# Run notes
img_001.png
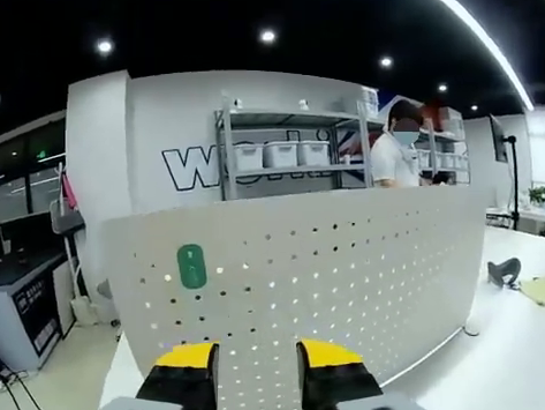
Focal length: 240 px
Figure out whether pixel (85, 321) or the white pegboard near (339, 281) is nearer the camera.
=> white pegboard near (339, 281)
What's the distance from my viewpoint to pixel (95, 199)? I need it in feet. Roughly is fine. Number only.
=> 6
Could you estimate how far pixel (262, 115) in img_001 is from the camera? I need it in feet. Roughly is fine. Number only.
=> 7
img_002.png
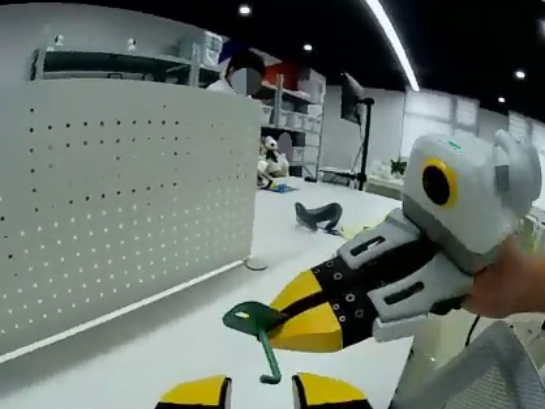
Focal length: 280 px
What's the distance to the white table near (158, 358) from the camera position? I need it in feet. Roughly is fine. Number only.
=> 1
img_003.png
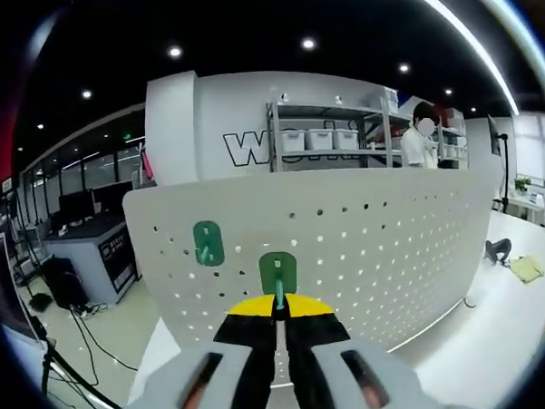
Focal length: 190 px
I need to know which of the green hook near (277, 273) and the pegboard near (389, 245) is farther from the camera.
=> pegboard
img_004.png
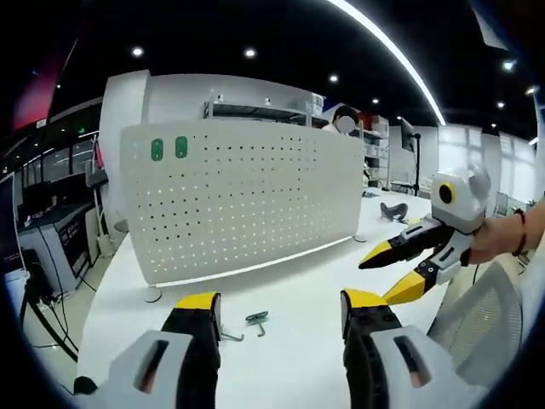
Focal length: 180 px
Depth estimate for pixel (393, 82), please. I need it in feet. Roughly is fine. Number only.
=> 8
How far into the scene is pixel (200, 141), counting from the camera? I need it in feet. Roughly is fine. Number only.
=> 1
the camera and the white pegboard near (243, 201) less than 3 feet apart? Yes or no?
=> yes
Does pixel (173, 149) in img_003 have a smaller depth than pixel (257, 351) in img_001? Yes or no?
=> no
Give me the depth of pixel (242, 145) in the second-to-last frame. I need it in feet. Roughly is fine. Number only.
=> 8
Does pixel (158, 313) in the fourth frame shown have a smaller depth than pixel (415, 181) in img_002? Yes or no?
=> no
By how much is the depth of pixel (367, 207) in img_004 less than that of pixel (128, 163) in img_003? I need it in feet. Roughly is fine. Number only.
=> 5
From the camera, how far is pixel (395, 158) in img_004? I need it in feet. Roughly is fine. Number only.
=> 15
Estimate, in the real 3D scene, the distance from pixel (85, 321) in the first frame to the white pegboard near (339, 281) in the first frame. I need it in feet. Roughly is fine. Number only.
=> 8
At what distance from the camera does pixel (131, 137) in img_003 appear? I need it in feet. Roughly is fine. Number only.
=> 8
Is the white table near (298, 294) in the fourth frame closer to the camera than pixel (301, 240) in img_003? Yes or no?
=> no
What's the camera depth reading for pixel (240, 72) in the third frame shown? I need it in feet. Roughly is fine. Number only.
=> 7
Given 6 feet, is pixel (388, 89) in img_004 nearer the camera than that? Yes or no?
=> no
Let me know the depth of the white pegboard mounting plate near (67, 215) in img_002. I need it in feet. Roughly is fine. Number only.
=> 1
